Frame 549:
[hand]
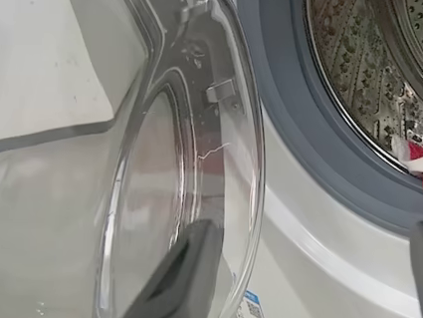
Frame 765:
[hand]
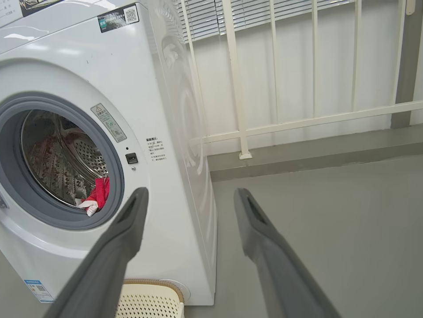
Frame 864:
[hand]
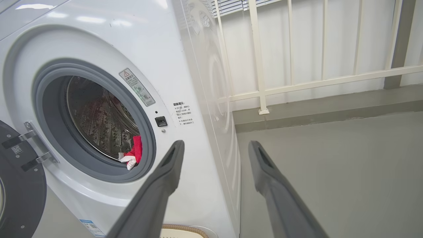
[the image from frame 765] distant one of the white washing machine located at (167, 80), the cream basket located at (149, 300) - The cream basket
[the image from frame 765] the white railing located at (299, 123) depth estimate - 117.1 cm
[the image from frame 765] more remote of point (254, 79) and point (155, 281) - Point (254, 79)
